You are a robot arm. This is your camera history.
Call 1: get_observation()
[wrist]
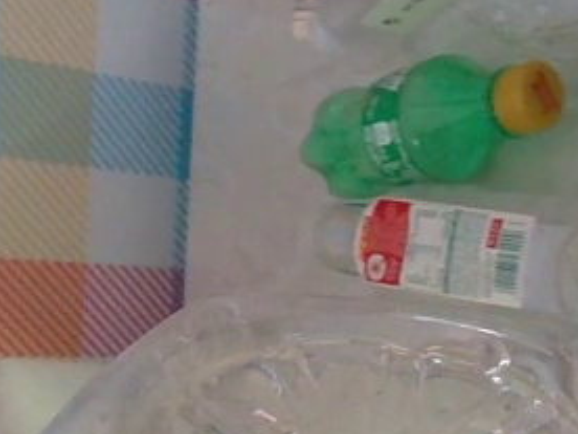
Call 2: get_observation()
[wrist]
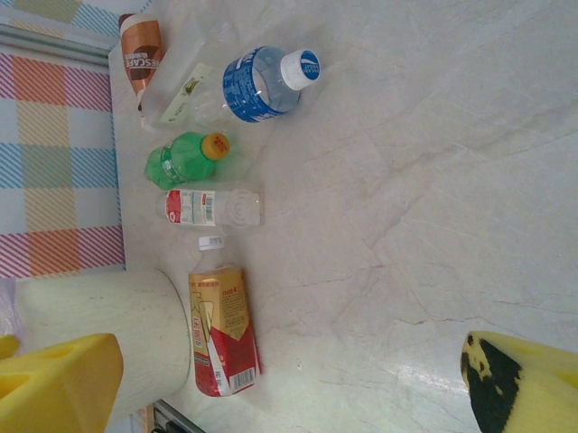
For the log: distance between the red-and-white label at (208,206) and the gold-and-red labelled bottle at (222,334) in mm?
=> About 145 millimeters.
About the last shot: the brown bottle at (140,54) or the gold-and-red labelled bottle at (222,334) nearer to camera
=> The gold-and-red labelled bottle.
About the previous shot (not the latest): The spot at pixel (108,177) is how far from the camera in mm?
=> About 785 millimeters.
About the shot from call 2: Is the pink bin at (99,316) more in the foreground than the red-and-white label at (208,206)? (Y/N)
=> N.
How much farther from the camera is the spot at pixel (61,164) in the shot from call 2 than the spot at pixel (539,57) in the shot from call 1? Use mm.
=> 327 millimeters.
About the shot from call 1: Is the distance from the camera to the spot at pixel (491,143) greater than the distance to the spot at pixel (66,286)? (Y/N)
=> N.
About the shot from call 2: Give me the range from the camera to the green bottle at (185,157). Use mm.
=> About 428 millimeters.
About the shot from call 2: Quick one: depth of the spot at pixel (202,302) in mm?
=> About 403 millimeters.
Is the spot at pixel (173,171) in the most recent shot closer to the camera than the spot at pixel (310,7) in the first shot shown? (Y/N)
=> Y.
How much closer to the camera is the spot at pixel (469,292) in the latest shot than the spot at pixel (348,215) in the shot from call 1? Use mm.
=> 200 millimeters.
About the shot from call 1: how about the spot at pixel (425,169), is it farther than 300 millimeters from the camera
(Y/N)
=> Y.
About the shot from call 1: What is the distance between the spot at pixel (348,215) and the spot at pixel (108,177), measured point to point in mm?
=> About 392 millimeters.
